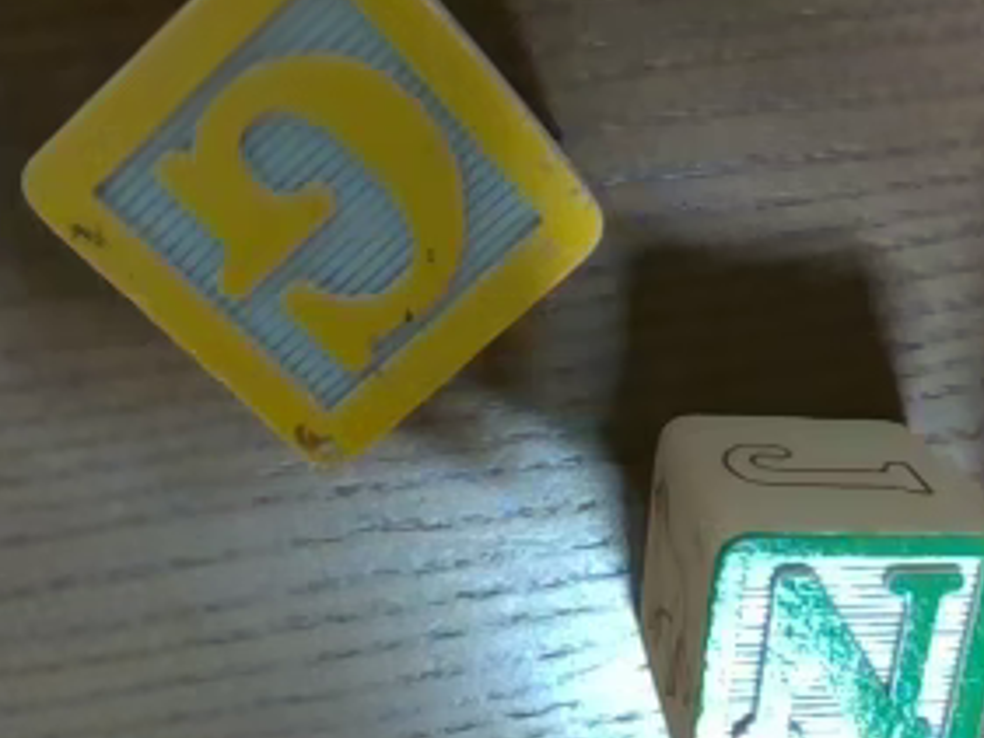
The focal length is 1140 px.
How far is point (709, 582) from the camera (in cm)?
10.1
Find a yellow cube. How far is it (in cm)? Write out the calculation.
Pixel: (306, 180)
Edges: (175, 340), (470, 46)
Apparent size = √((470 − 175)² + (340 − 46)²) = 416 px
Actual size ≈ 3.0 cm
Depth = focal length × actual size ÷ apparent size = 1140 × 3.0 ÷ 416 = 8.2 cm
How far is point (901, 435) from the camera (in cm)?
12.5
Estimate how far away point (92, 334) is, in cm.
11.1
